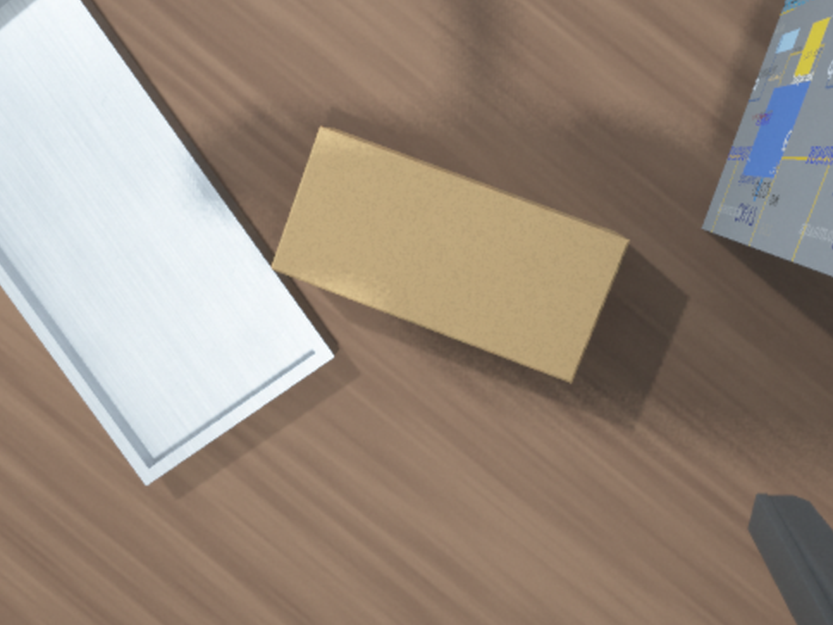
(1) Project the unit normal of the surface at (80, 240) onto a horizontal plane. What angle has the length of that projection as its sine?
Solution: ~0°
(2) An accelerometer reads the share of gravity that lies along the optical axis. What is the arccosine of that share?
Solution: ~11°
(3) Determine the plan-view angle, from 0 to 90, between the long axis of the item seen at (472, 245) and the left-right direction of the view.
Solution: ~20°
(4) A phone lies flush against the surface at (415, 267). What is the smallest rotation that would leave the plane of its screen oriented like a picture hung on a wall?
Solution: ~90°
